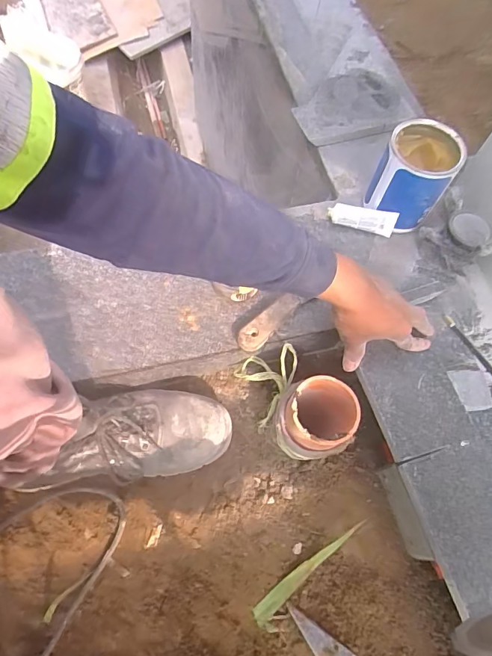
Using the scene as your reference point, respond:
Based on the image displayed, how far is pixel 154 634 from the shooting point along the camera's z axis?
48.6 cm

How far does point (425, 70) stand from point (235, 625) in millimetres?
1267

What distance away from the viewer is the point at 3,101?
19.7 centimetres

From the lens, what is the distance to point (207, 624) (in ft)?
1.62

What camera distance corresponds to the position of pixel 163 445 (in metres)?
0.51

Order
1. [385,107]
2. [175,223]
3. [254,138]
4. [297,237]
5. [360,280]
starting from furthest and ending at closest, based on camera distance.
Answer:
[254,138], [385,107], [360,280], [297,237], [175,223]

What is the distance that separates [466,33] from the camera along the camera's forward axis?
1.12 meters

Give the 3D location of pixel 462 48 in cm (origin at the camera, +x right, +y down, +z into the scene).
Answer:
(57.5, -74.4, 110.6)

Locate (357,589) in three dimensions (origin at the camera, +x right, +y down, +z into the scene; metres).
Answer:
(0.140, 0.329, 0.524)

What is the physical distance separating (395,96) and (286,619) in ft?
2.85

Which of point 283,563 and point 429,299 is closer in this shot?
point 283,563

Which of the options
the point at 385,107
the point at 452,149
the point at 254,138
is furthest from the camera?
the point at 254,138

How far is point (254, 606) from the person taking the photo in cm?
50.7

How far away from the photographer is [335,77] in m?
0.78

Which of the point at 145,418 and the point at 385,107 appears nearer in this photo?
the point at 145,418

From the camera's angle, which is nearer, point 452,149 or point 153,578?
point 153,578

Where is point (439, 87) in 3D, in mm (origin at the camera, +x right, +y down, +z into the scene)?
(492, -613, 1059)

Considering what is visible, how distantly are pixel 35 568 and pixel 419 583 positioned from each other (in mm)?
487

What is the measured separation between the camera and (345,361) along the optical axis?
1.673 feet

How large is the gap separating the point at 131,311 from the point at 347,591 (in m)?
0.45

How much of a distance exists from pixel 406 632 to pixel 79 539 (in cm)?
42.5

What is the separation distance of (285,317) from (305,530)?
28.2cm

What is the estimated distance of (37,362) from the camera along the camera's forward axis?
0.874ft
